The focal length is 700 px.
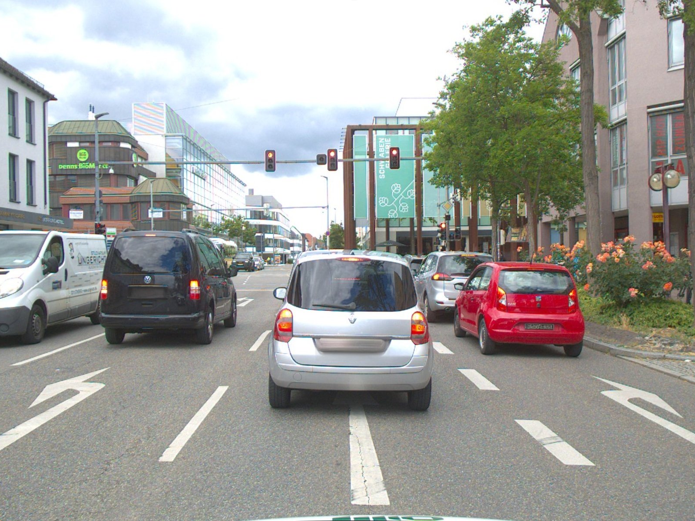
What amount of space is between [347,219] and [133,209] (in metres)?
22.3

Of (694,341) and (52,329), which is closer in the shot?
(694,341)

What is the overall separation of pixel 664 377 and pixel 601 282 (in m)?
5.76

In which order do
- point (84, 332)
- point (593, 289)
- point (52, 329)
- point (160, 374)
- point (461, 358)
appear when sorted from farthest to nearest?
point (593, 289) > point (84, 332) > point (52, 329) > point (461, 358) > point (160, 374)

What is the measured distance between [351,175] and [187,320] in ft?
179

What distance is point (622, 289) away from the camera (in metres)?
14.5

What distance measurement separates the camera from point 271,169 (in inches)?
1355

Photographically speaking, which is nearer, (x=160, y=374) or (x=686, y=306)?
(x=160, y=374)

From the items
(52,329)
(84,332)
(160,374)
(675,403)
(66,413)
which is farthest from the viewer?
(84,332)

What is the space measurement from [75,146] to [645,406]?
78.7 meters

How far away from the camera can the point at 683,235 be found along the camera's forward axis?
31.6 meters

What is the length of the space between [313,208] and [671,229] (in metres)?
46.8

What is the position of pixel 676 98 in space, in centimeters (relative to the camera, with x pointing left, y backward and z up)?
(-1336, -2834, 626)

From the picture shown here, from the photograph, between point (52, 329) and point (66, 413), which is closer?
point (66, 413)

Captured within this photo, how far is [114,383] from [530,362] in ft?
19.3

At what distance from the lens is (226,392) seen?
7.89 meters

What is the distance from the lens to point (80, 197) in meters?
72.8

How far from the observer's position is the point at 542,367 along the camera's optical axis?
9985 mm

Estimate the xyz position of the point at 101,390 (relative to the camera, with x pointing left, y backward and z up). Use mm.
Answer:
(2756, -7891, -1397)

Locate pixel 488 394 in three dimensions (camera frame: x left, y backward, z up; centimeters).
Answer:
(-158, -790, -144)

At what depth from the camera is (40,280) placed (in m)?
12.5

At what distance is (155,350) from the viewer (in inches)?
438

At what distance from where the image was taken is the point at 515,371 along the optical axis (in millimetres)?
9653
